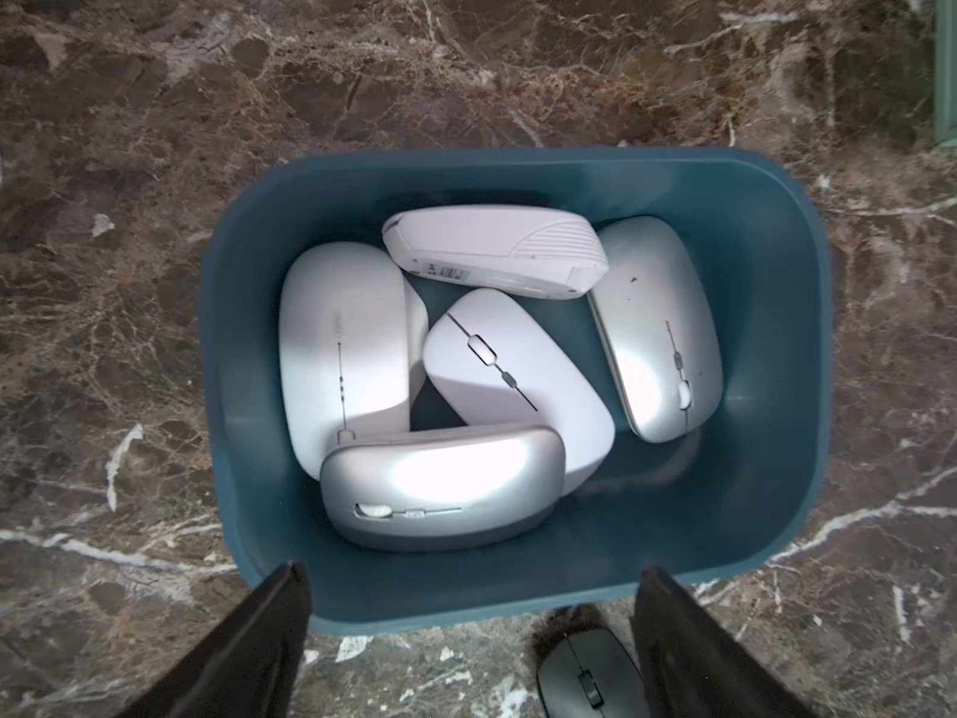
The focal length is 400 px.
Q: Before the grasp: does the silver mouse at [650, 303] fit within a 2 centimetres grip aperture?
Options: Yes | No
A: No
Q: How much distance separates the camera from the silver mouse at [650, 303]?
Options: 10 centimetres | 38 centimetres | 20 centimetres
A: 20 centimetres
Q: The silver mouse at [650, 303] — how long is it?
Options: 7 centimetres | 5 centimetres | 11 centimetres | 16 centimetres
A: 11 centimetres
